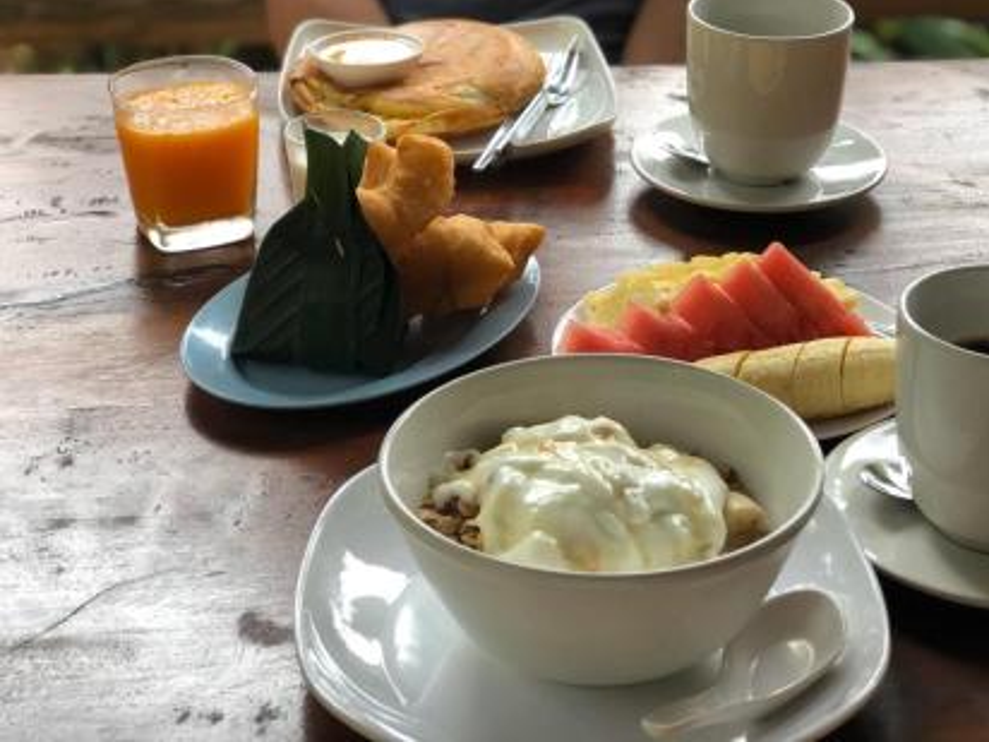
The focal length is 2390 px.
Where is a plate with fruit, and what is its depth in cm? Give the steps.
Pixel: (752, 332)
Edges: (584, 296), (894, 363)
Size in pixels = √((894 − 584)² + (363 − 296)²) = 317 px
Physical size ≈ 14.6 cm
Distance from the camera = focal length × physical size / size in pixels = 2390 × 14.6 / 317 = 110.1 cm
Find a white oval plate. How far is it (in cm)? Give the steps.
Pixel: (819, 426)
Edges: (555, 330), (894, 407)
Size in pixels = √((894 − 555)² + (407 − 330)²) = 348 px
Physical size ≈ 16.7 cm
Distance from the camera = focal length × physical size / size in pixels = 2390 × 16.7 / 348 = 114.7 cm
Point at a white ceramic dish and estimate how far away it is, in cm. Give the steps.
Pixel: (606, 601)
Edges: (394, 515), (812, 510)
Size in pixels = √((812 − 394)² + (515 − 510)²) = 418 px
Physical size ≈ 15.4 cm
Distance from the camera = focal length × physical size / size in pixels = 2390 × 15.4 / 418 = 88.1 cm
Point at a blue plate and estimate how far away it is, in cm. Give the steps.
Pixel: (344, 387)
Edges: (186, 368), (531, 306)
Size in pixels = √((531 − 186)² + (368 − 306)²) = 351 px
Physical size ≈ 16.4 cm
Distance from the camera = focal length × physical size / size in pixels = 2390 × 16.4 / 351 = 111.7 cm
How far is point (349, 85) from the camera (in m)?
1.38
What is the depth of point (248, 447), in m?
1.06
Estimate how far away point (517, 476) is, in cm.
89.5
